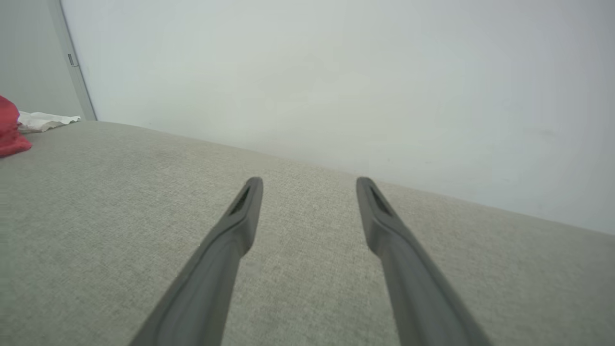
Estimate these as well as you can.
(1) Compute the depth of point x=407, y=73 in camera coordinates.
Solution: 40.1 cm.
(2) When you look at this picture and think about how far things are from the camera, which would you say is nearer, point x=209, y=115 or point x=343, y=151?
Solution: Point x=343, y=151.
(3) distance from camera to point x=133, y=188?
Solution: 23.8 cm.
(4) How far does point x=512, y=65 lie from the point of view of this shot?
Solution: 34.5 cm.
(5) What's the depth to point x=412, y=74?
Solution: 39.9 cm.
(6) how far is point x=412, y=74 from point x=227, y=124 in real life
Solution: 42.7 cm.
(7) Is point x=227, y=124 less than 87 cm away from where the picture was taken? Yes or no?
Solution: Yes.
